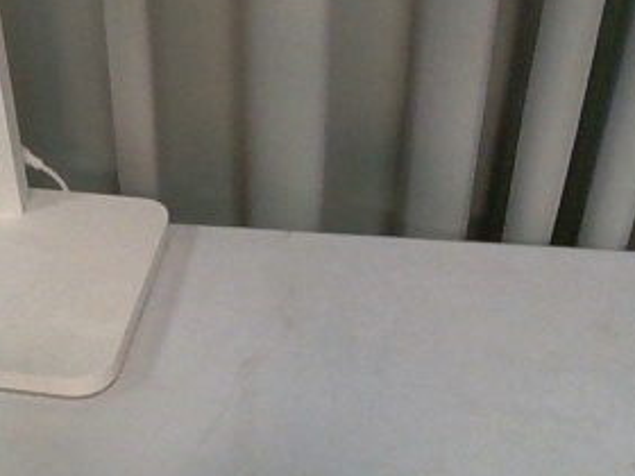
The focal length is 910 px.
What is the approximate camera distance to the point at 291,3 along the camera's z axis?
1.761 ft

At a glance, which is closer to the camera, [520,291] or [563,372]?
[563,372]

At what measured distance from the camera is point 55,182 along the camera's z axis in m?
0.643

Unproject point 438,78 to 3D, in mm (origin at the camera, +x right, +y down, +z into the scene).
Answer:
(73, -99, 558)

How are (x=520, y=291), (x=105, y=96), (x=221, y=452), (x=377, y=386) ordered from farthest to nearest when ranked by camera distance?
(x=105, y=96) → (x=520, y=291) → (x=377, y=386) → (x=221, y=452)

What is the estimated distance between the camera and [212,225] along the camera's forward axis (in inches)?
26.16

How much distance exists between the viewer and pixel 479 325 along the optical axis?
1.745 feet

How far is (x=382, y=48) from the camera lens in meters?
0.577

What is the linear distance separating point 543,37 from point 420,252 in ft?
0.501

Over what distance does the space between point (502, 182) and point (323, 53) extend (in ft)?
0.516

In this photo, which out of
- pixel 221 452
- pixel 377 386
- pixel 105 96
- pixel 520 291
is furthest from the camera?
pixel 105 96

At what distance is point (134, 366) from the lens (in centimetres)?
48.4

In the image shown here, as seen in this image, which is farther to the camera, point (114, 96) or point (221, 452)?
point (114, 96)

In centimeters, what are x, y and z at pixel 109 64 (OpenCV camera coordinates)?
(-13.5, -11.3, 57.1)

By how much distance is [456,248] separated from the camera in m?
0.596

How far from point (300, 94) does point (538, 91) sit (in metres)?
0.143

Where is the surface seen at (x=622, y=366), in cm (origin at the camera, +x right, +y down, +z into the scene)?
(16.1, 6.7, 51.1)

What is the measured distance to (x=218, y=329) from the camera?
0.514 meters

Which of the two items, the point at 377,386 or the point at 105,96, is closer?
the point at 377,386

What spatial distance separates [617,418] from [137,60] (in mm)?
344

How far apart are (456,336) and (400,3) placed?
0.205m

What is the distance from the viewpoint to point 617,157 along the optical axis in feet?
1.858

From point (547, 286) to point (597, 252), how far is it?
5.4 centimetres
